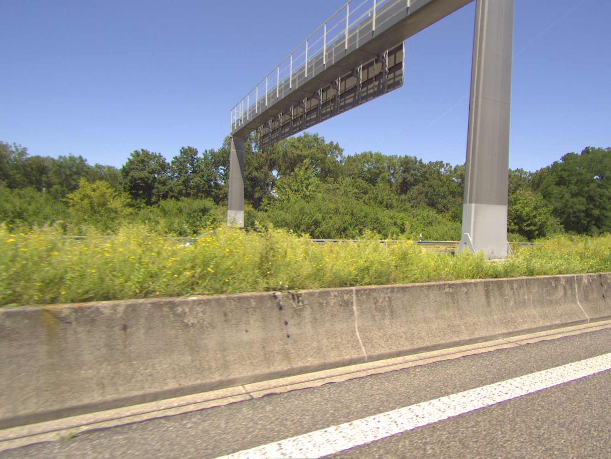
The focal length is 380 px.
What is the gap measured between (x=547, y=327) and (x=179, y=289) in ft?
19.2

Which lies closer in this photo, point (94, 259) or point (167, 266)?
point (94, 259)

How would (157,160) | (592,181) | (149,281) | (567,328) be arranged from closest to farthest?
(149,281) → (567,328) → (592,181) → (157,160)

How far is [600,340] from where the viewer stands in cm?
543

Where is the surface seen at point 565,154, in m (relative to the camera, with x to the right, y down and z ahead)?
(36.19, -9.99, 51.53)

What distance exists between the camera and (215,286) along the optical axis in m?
4.08

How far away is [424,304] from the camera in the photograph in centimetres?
512

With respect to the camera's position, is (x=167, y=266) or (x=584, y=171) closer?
(x=167, y=266)

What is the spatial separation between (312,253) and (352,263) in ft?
2.20

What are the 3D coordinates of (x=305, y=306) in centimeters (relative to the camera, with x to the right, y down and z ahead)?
(0, 84, 425)

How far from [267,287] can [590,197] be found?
2486 inches

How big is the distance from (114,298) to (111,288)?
0.13 metres

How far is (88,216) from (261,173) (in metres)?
40.6

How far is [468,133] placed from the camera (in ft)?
25.8

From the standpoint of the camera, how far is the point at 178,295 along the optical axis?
3.69 m

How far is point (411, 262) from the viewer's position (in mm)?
5944

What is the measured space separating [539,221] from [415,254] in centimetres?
4701

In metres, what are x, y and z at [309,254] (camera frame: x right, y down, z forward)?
(0.06, 0.29, 4.64)

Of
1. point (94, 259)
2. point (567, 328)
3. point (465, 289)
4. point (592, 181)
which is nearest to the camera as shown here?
point (94, 259)

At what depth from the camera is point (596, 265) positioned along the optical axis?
7316mm

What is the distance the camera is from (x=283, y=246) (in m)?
5.26

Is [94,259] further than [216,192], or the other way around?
[216,192]

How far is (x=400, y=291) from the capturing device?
493 cm
